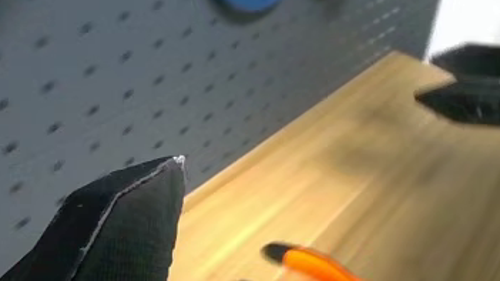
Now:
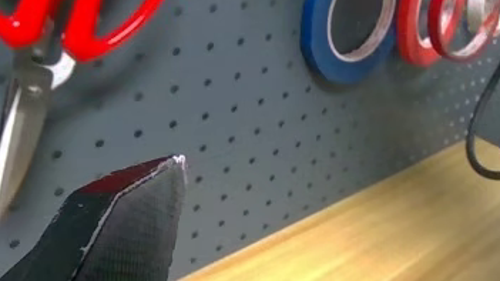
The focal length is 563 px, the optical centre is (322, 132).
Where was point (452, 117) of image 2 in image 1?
[371, 34]
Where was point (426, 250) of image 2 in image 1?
[365, 183]
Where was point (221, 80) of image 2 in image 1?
[104, 24]
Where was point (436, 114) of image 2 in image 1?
[357, 33]
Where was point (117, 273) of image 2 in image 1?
on the gripper
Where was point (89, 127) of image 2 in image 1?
out of view
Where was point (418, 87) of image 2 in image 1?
[336, 5]
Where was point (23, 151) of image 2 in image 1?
out of view
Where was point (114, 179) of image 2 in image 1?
on the gripper
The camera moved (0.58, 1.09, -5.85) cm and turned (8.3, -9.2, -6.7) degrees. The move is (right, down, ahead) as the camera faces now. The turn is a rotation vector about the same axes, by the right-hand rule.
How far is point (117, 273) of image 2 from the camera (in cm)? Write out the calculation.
In image 1: it moves with the camera, so can't triangulate
Depth by eye ~ 7.4 cm
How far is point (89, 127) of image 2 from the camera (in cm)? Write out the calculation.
In image 1: out of view, so can't triangulate
Depth by eye ~ 30.5 cm
